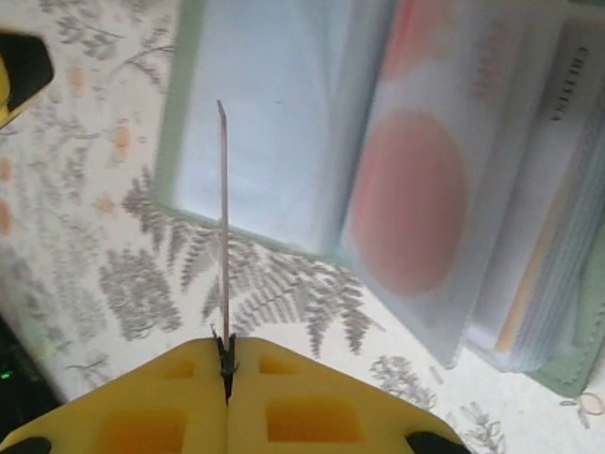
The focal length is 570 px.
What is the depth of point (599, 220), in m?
0.141
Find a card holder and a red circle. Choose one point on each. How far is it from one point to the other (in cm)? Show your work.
Card holder: pixel (406, 167), depth ≈ 16.6 cm
Red circle: pixel (409, 202), depth ≈ 16.3 cm
Offset across the image ≈ 1.0 cm
Depth offset = 16.6 - 16.3 = 0.3 cm
Distance = sqrt(offset across the image^2 + depth offset^2) = sqrt(1.0^2 + 0.3^2) = 1.0 cm
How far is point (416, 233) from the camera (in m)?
0.159
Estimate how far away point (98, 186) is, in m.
0.332
